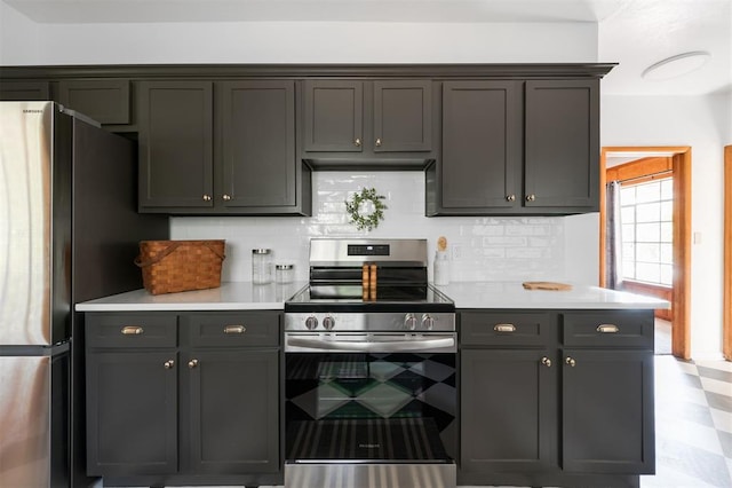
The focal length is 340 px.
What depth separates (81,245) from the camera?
5.59 feet

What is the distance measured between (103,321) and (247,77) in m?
1.55

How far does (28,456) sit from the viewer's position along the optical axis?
1.54m

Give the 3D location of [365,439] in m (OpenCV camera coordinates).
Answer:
(0.00, 0.97, 1.71)

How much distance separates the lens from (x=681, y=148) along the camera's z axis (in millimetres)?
3605

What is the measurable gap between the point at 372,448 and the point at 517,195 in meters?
1.65

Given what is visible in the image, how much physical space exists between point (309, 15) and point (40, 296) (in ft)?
7.35

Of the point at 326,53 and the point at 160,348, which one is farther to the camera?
the point at 326,53

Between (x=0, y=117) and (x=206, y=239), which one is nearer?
(x=0, y=117)

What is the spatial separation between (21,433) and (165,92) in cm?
187

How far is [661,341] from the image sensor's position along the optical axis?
4273 mm

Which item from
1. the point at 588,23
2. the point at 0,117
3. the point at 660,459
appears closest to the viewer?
the point at 0,117

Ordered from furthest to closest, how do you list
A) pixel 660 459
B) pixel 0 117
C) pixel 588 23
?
pixel 588 23 > pixel 660 459 > pixel 0 117

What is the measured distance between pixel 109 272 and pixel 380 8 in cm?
230

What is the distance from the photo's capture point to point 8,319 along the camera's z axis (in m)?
1.54

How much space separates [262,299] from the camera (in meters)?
1.78

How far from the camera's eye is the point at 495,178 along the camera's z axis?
2.11m

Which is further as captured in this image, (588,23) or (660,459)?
(588,23)

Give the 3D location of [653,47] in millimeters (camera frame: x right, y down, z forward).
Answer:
(2277, -1552, 2725)

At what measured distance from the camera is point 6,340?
1546 millimetres

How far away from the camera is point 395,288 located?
2242 millimetres

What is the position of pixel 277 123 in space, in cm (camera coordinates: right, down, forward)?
(-54, -73, 208)

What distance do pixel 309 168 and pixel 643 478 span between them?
104 inches
